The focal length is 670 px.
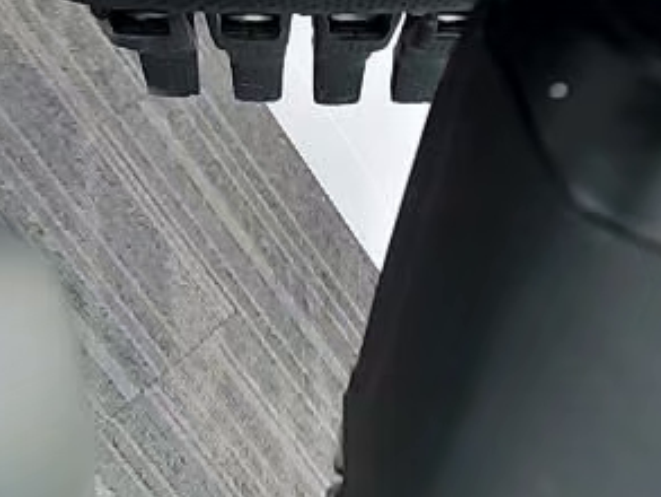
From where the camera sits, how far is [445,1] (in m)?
0.080

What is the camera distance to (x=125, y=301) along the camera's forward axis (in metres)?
0.607

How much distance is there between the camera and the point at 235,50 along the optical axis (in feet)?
0.405

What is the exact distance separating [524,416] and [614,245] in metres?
0.014

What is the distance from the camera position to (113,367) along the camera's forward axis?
0.601 metres

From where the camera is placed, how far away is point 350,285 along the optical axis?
713mm

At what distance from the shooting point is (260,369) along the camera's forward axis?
2.176 feet

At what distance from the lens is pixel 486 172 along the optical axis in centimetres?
4.6

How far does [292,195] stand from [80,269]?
21.9cm

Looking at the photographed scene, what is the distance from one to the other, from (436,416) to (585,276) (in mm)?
16

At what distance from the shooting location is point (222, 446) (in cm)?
64.4

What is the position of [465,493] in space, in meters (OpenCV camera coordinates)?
(0.010, 0.018, 0.052)

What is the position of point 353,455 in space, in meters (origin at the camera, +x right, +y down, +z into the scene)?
(0.002, 0.019, 0.063)

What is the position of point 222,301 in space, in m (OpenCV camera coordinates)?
(-0.104, 0.050, 0.649)

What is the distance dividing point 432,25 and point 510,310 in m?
0.076

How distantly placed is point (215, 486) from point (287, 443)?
0.080m

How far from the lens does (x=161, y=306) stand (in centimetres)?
62.2

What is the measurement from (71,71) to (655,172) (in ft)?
2.065
